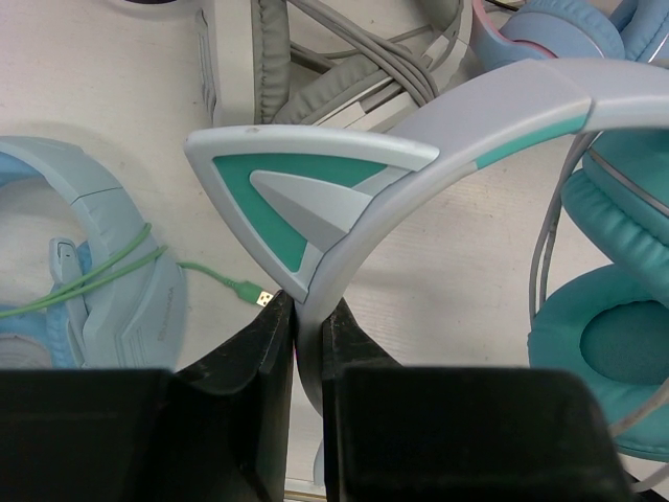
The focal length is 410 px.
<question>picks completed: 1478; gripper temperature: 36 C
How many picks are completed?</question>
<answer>1478 picks</answer>
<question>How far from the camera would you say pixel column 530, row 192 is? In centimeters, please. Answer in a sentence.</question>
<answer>The distance between the camera and pixel column 530, row 192 comes out to 33.7 centimeters.</answer>
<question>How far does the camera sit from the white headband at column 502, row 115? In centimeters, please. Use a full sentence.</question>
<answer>The scene depth at the white headband at column 502, row 115 is 8.4 centimeters.</answer>
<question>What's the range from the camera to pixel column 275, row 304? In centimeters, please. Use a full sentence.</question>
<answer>Seen from the camera, pixel column 275, row 304 lies at a depth of 12.8 centimeters.</answer>
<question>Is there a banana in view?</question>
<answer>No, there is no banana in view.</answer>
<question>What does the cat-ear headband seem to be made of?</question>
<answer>Hard plastic</answer>
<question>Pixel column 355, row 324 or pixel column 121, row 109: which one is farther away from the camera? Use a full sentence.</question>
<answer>For pixel column 355, row 324 versus pixel column 121, row 109, the deeper object is pixel column 121, row 109.</answer>
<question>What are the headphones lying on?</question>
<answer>They are lying on a flat, pale, off-white surface.</answer>
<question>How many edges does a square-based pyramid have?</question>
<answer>Eight edges</answer>
